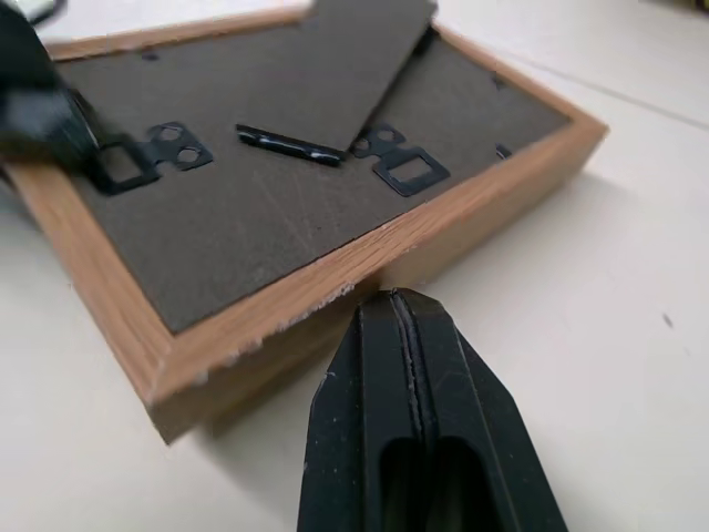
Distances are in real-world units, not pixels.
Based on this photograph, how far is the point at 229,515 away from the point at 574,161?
0.490 feet

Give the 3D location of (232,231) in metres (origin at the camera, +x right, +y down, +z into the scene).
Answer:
(-0.026, -0.008, 0.097)

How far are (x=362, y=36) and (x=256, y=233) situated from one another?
0.10 metres

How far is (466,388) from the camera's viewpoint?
0.207ft

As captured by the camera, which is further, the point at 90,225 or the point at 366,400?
the point at 90,225

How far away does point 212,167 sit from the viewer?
110 millimetres

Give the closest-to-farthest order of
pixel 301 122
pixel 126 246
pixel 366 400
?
1. pixel 366 400
2. pixel 126 246
3. pixel 301 122

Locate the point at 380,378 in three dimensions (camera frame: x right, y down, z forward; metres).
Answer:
(0.005, 0.017, 0.065)

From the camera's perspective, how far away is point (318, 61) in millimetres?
146

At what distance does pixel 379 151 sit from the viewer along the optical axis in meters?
0.12

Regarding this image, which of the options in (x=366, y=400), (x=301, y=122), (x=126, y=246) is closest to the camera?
(x=366, y=400)

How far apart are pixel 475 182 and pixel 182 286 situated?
3.26 inches

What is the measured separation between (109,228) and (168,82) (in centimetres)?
6.3

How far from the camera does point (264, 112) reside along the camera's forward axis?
12.7 cm

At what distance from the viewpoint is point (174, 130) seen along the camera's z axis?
11.8 cm

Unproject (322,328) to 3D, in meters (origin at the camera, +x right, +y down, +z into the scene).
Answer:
(-0.006, 0.013, 0.093)

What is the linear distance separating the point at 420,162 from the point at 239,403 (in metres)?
0.08

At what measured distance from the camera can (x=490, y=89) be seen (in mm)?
159

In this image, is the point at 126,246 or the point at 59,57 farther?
the point at 59,57

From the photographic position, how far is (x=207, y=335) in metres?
0.08

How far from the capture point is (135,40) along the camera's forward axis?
0.484ft

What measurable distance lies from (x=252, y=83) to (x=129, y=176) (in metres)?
0.05

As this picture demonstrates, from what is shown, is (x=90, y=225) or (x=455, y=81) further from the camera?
(x=455, y=81)
